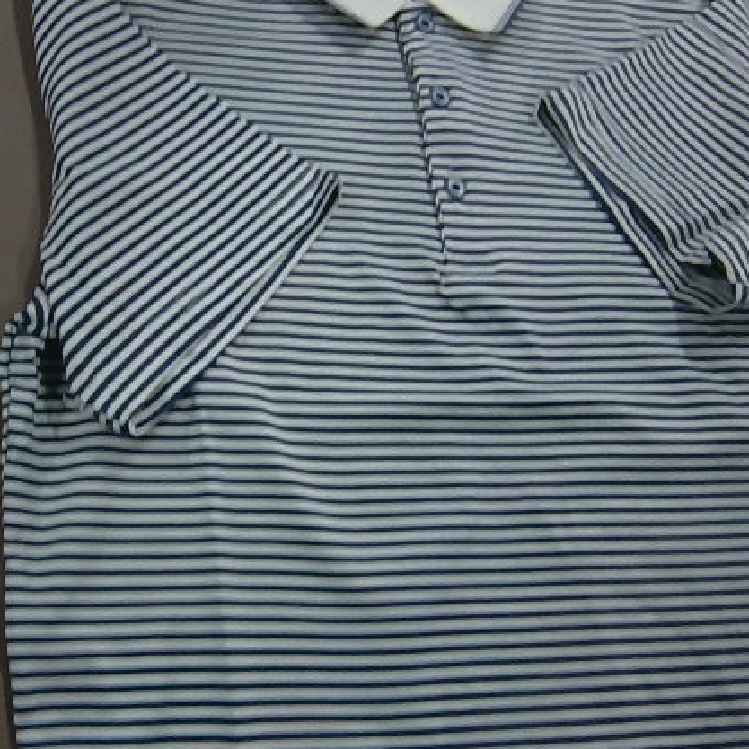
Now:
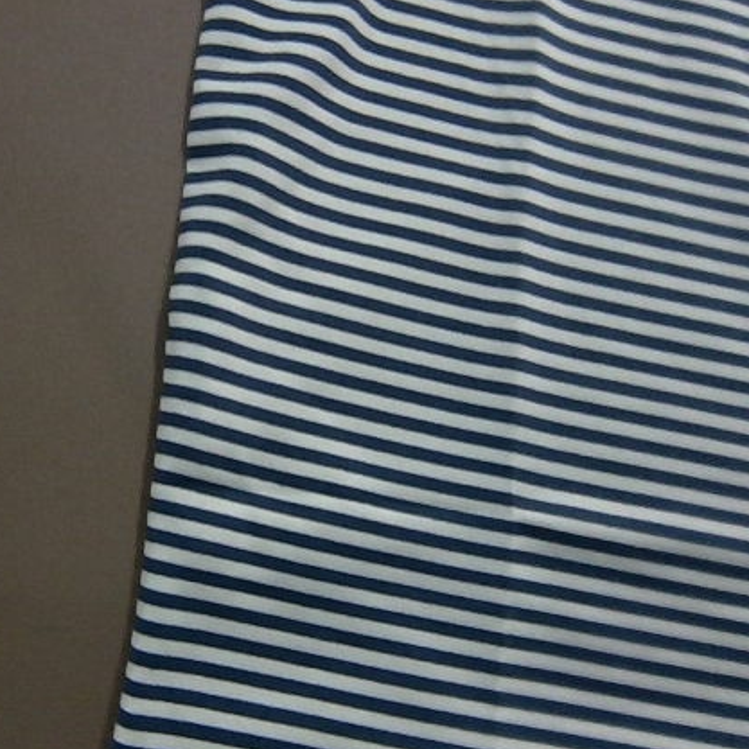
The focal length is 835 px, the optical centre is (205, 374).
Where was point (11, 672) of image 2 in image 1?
out of view
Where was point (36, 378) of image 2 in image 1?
out of view
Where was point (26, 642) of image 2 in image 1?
out of view
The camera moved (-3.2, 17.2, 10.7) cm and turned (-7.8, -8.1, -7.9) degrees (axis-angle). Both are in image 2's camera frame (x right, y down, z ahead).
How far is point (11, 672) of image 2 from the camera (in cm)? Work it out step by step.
Same point in image 1: out of view, so can't triangulate
Depth by eye ≈ 18.7 cm
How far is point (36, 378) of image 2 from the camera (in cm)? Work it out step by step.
Same point in image 1: out of view, so can't triangulate
Depth by eye ≈ 19.6 cm
